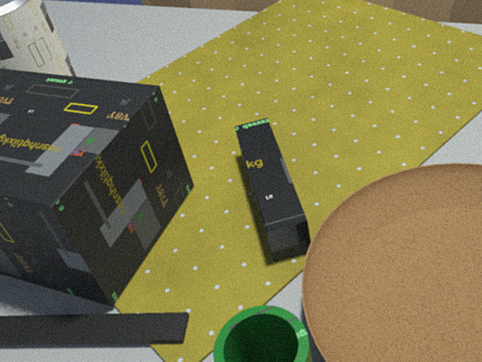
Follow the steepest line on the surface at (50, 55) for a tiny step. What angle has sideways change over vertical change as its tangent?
0 deg
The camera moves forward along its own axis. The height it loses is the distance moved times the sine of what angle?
42 deg
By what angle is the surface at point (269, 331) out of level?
89 deg
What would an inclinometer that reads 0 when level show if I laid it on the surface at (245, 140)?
0 deg
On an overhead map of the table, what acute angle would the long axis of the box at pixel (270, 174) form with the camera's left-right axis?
79 deg
